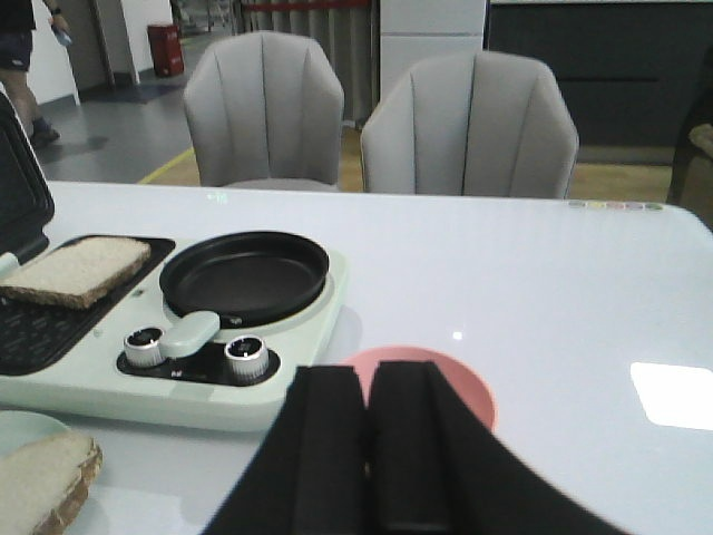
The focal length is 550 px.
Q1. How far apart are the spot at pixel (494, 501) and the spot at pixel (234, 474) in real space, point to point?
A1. 39.1 cm

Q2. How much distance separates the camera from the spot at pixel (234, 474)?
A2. 42.0 cm

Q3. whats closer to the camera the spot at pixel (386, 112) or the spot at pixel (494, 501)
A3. the spot at pixel (494, 501)

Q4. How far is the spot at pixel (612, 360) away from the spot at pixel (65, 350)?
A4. 49.3 cm

